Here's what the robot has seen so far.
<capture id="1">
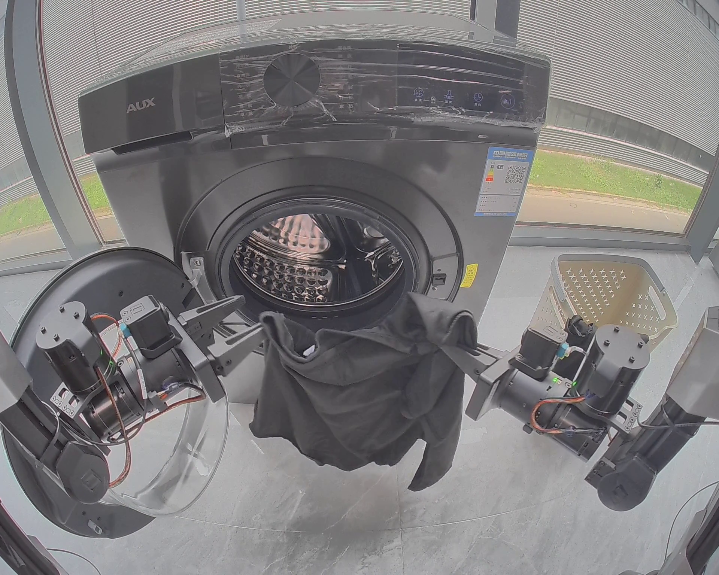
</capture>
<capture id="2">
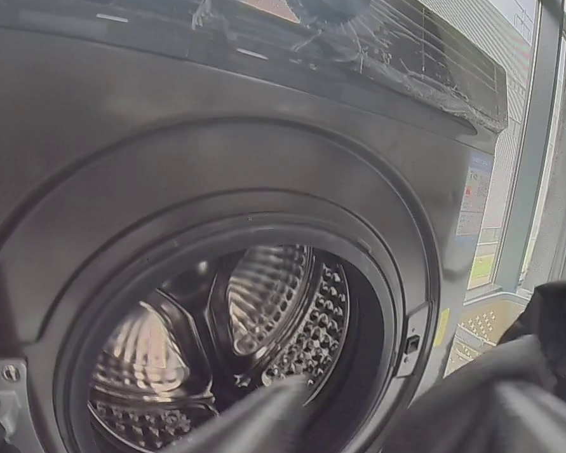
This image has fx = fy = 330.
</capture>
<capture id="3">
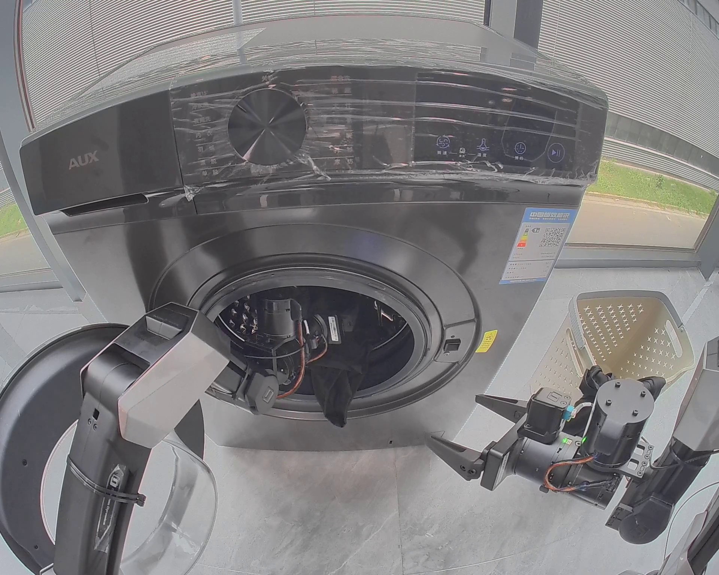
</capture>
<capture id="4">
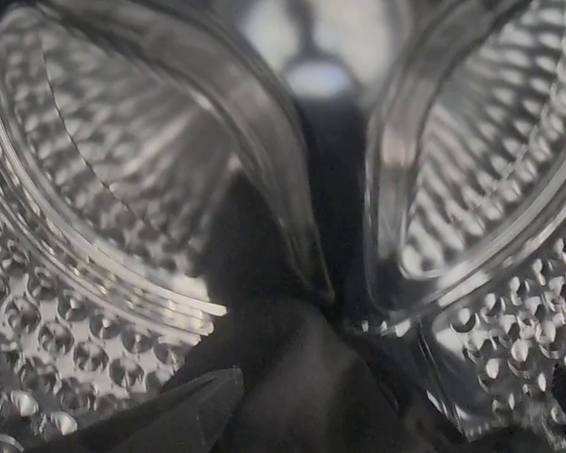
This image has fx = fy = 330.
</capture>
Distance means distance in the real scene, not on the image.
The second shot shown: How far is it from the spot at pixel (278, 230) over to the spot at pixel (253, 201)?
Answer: 0.028 m.
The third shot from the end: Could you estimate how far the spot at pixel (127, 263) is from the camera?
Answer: 0.206 m.
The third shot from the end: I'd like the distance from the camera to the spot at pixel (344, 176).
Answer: 0.265 m.
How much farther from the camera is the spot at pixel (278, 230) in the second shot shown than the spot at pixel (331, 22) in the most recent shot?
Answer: 0.099 m.
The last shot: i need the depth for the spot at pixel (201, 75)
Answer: 0.171 m.
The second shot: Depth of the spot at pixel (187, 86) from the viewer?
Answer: 0.188 m.
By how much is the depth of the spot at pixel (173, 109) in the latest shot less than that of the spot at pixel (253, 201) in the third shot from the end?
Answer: 0.052 m.
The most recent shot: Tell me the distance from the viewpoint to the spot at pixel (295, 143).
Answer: 0.186 m.
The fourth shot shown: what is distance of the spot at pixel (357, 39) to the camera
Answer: 0.150 m.
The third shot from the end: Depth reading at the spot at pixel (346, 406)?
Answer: 0.376 m.
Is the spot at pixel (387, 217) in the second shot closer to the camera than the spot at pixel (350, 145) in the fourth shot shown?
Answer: No.
